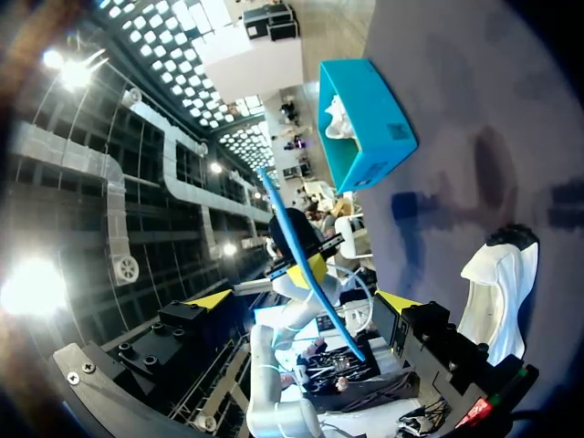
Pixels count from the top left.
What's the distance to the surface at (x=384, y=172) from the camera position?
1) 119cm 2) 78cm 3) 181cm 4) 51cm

4)

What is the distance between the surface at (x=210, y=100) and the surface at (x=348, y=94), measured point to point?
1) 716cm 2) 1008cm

1)

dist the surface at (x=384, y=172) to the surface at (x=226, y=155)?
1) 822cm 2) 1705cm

1)

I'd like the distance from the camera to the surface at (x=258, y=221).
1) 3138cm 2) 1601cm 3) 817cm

3)

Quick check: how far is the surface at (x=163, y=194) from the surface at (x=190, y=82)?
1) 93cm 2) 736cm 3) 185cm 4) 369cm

4)

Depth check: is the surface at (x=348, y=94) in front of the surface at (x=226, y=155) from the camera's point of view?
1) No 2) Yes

2)

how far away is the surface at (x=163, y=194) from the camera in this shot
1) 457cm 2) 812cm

1)

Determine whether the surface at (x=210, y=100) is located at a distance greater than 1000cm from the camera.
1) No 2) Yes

1)

